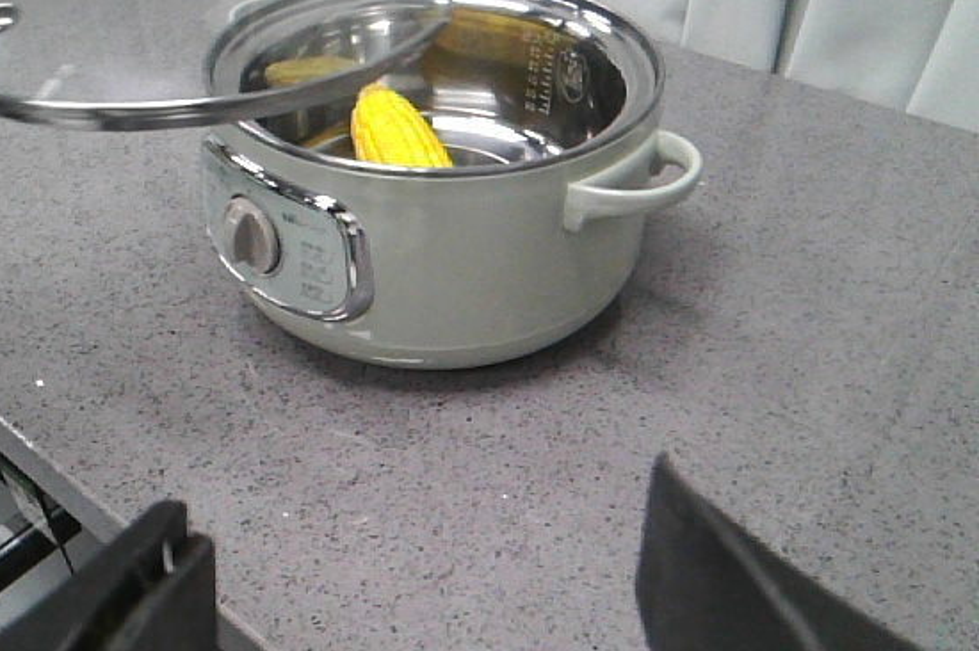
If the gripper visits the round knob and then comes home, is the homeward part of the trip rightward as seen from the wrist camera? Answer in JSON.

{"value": "yes"}

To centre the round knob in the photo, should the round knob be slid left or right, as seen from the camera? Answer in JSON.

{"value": "right"}

